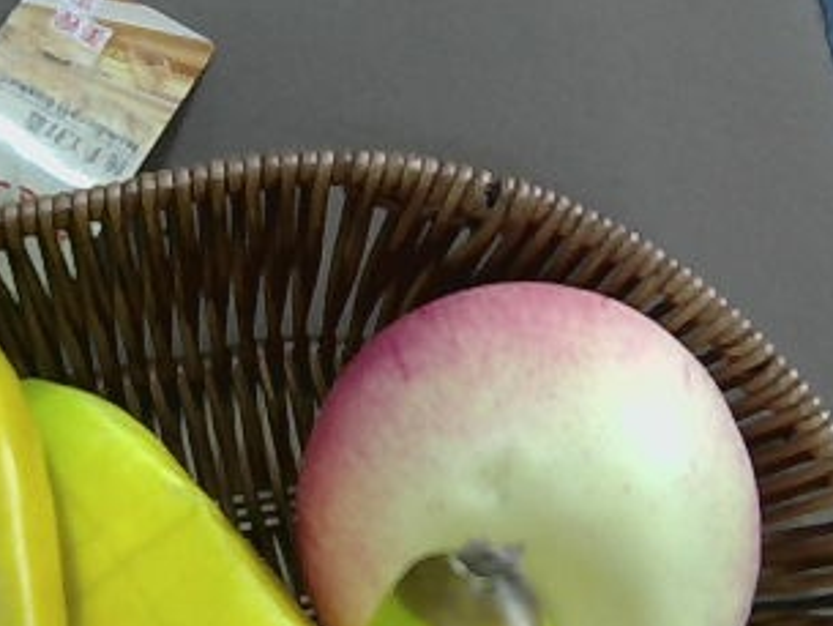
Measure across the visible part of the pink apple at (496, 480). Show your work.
Real size ≈ 7.8 cm
Edge pixels: (323, 409), (753, 586)
Size in pixels = √((753 − 323)² + (586 − 409)²) = 465 px
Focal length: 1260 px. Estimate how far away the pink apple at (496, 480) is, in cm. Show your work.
Distance from the camera = focal length × real size / size in pixels = 1260 × 7.8 / 465 = 21.1 cm
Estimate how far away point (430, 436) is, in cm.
20.2
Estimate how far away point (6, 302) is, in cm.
24.5
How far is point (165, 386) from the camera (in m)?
0.259
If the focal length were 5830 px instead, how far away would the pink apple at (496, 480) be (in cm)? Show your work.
Distance from the camera = focal length × real size / size in pixels = 5830 × 7.8 / 465 = 97.8 cm
